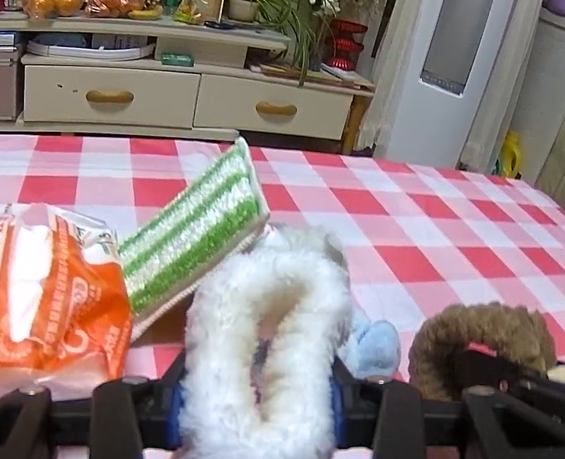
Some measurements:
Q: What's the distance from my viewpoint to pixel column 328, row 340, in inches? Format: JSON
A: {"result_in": 4.6}
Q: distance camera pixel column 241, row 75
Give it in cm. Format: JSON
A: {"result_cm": 134.6}
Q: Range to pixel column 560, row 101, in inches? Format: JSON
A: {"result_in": 64.9}
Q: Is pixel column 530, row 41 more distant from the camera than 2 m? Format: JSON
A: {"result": false}
